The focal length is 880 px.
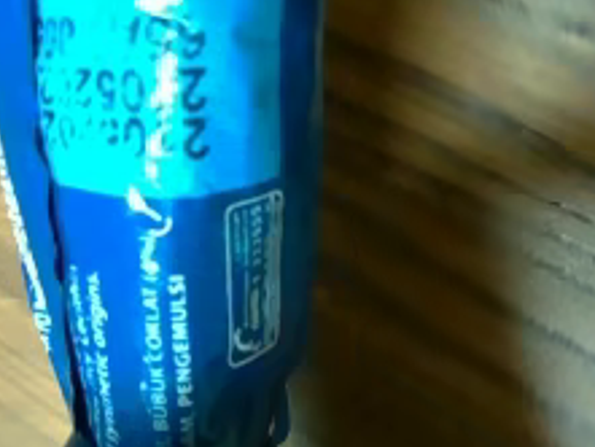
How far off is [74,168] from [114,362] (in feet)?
0.053

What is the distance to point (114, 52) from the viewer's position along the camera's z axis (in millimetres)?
63

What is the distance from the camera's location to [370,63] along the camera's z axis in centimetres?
11.5

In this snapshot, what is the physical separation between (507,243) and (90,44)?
0.232ft

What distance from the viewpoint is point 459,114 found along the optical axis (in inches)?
4.48

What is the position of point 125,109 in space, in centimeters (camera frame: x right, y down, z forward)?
(-1.3, -0.9, 6.4)

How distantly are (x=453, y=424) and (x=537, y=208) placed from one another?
0.036 m

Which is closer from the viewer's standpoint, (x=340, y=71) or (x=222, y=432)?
(x=222, y=432)

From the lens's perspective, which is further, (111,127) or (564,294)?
(564,294)

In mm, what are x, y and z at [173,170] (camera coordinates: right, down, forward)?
(-9, -4, 64)

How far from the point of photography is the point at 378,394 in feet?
0.446

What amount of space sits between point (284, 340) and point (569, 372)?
0.196ft

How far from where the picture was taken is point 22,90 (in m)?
0.074

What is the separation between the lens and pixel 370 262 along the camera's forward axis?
12.7 centimetres

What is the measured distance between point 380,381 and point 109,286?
0.074 metres

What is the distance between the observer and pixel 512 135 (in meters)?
0.112

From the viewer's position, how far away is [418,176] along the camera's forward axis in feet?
0.391

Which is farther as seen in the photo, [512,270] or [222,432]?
[512,270]

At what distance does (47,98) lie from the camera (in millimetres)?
68

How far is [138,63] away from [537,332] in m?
0.078

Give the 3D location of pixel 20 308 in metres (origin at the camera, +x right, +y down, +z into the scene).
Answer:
(-0.052, 0.016, 0.161)
